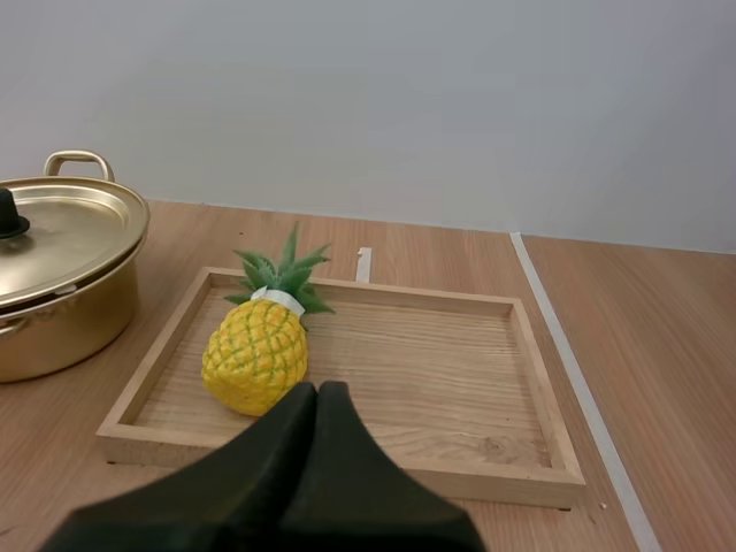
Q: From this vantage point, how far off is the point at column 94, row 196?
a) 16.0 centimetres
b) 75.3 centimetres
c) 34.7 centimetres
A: c
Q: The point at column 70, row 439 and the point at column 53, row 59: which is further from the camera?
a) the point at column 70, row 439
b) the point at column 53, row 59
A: b
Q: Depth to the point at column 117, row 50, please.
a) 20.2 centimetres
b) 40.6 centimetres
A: b
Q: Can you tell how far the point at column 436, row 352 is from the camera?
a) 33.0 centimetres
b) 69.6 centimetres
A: a
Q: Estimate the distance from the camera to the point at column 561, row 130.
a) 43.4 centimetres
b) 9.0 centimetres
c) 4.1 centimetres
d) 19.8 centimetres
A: a
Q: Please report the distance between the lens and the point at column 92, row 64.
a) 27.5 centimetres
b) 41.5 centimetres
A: b
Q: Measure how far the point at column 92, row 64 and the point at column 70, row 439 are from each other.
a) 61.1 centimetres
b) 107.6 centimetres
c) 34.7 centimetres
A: c
